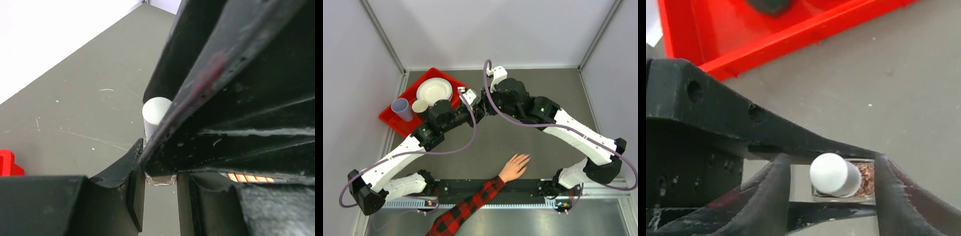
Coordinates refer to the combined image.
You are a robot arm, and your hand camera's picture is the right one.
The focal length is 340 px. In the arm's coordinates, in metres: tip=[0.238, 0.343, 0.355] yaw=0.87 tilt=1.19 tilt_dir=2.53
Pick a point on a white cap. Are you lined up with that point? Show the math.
White cap: at (834, 174)
Going straight down, the gripper lands at: (832, 160)
Offset right in the image ≈ 0.005 m
Offset up in the image ≈ -0.009 m
Image right, in the arm's axes = (cos(yaw), sin(yaw)) = (cos(0.87), sin(0.87)) = (0.645, 0.764)
Image up, in the arm's axes = (-sin(yaw), cos(yaw)) = (-0.764, 0.645)
Move = offset right × image right + offset up × image up = 0.005 × (0.645, 0.764) + (-0.009) × (-0.764, 0.645) = (0.010, -0.002) m
Target = tip + move = (0.238, 0.343) + (0.010, -0.002) = (0.248, 0.341) m
Distance to move = √(0.010² + (-0.002)²) = 0.010 m
Lined up (within 0.02 m)? 0.010 < 0.02, so yes
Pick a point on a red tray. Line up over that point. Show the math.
Red tray: at (824, 35)
Going straight down, the gripper lands at: (832, 160)
Offset right in the image ≈ -0.088 m
Offset up in the image ≈ 0.250 m
Image right, in the arm's axes = (cos(yaw), sin(yaw)) = (cos(0.87), sin(0.87)) = (0.645, 0.764)
Image up, in the arm's axes = (-sin(yaw), cos(yaw)) = (-0.764, 0.645)
Move = offset right × image right + offset up × image up = -0.088 × (0.645, 0.764) + 0.250 × (-0.764, 0.645) = (-0.248, 0.094) m
Target = tip + move = (0.238, 0.343) + (-0.248, 0.094) = (-0.010, 0.437) m
Distance to move = √((-0.248)² + 0.094²) = 0.265 m
Lined up before the move (within 0.02 m)? 0.265 ≥ 0.02, so no
